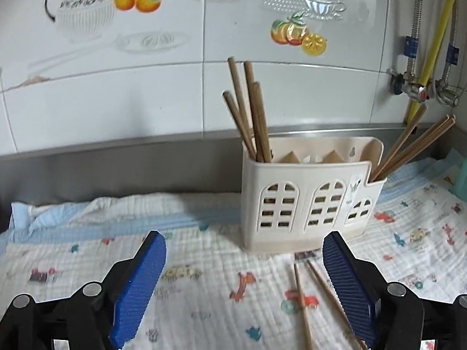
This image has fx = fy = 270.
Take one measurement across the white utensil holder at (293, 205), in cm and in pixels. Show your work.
Physical span ≈ 15.3 cm
Edge pixels: (312, 137), (312, 249)
Span in pixels = 249 - 137 = 112 px
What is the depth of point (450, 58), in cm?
42.0
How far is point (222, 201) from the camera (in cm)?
42.9
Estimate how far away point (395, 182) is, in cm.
51.7
